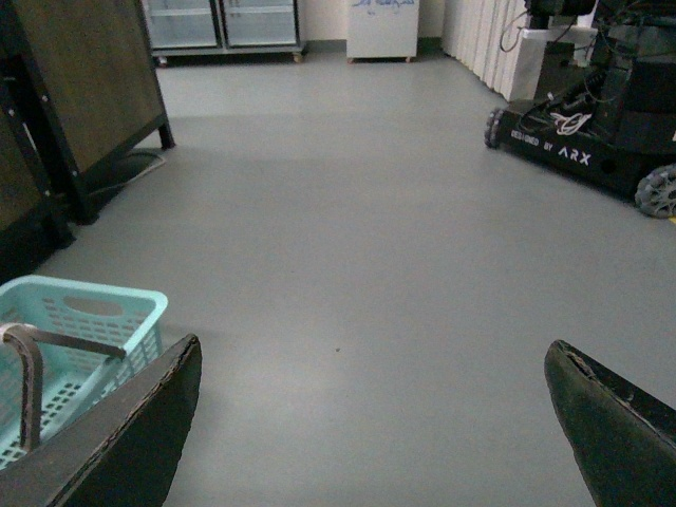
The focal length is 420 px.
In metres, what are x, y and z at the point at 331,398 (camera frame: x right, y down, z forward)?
(-0.012, 0.235, 0.702)

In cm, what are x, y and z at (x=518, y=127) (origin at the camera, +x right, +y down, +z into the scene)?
(64.9, -47.4, 151.0)

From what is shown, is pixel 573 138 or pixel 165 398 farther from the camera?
pixel 573 138

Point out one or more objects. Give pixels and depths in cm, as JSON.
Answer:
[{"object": "black wheeled base marked ARX", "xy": [592, 136], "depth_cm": 125.6}]

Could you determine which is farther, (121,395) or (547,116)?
(547,116)

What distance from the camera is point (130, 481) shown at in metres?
0.072

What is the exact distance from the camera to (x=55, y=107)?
107.0 centimetres

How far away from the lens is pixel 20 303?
26.52 inches

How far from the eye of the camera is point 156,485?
0.080m

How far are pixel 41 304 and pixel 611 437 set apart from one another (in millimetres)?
815

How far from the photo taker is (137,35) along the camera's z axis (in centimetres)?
149.9

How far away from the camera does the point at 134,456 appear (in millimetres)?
72

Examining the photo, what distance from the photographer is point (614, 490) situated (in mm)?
79

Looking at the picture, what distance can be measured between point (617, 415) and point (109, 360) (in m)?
0.597

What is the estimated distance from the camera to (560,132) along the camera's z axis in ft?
4.448

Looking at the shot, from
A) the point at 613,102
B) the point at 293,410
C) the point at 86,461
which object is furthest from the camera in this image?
the point at 613,102

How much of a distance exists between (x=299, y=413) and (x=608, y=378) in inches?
25.63

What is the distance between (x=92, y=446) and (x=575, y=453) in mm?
92
